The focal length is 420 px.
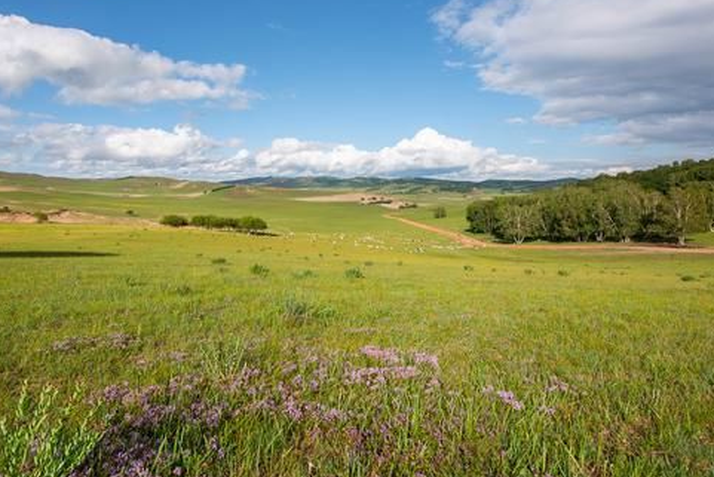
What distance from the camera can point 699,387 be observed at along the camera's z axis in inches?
199

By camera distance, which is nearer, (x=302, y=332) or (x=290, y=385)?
(x=290, y=385)

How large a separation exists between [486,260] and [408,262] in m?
20.5

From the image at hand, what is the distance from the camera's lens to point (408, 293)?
13.3 meters

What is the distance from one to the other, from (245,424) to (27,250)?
39.6 metres

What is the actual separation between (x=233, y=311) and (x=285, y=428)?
552 cm

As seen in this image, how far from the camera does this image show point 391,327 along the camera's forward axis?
25.8ft

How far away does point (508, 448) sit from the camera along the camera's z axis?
350 centimetres

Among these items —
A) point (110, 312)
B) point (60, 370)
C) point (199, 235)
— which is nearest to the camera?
point (60, 370)

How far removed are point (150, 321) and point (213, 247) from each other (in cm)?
4309

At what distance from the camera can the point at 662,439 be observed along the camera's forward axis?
378cm

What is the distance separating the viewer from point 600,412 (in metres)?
4.25

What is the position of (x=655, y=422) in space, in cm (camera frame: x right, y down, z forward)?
(270, 169, 414)

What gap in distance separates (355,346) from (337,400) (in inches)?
84.2

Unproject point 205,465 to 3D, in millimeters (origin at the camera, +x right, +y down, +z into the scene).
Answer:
(-1088, 1618, 2912)

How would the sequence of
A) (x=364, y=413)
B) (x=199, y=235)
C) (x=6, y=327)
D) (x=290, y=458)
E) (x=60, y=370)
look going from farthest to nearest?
(x=199, y=235) > (x=6, y=327) > (x=60, y=370) > (x=364, y=413) > (x=290, y=458)

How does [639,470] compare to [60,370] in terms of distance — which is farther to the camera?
[60,370]

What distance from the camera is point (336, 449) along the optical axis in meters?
3.29

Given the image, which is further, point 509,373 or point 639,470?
point 509,373

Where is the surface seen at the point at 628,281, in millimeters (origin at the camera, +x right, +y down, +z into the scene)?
(15496, 2483, 25689)

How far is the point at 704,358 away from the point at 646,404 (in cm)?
263

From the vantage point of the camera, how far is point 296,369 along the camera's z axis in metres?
5.07

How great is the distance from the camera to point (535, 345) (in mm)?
6985
